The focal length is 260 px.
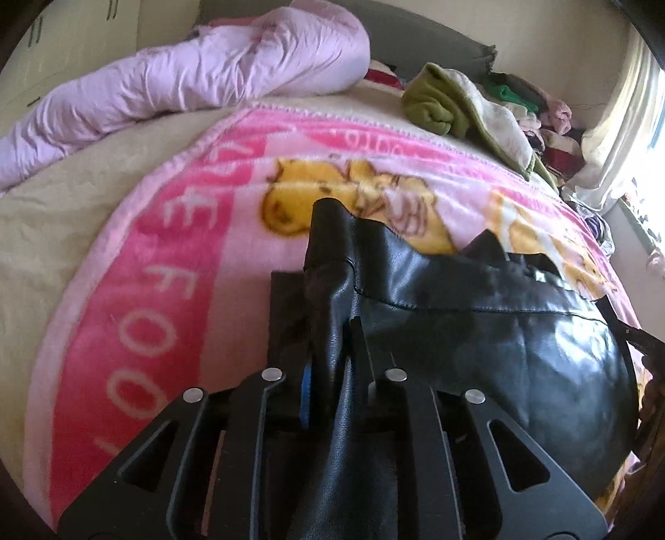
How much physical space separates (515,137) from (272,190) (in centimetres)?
83.1

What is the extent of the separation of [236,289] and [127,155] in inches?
13.79

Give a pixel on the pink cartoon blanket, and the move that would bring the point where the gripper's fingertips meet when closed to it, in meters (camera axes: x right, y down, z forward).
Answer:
[174, 258], offset (-0.117, -0.040, 0.035)

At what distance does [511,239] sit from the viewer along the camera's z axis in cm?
29.1

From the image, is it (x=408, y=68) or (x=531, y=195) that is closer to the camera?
(x=531, y=195)

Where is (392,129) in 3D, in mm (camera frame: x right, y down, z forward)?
(122, -275, 459)

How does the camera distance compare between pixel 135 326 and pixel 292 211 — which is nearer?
pixel 135 326

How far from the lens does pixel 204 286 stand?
15.6 centimetres

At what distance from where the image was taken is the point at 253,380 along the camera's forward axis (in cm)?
7.4

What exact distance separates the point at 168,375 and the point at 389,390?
11.7 centimetres

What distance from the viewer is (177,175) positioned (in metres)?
0.22

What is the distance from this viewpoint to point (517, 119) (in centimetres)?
103.9

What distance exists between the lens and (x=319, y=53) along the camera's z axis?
0.48 m

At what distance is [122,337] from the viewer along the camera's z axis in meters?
0.11

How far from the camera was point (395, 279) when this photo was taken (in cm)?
14.9

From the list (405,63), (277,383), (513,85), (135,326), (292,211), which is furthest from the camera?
(405,63)

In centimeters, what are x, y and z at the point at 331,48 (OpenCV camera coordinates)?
(-0.2, -56.7, 49.3)

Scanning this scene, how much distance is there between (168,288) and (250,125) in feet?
1.00

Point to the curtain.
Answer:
(624,124)
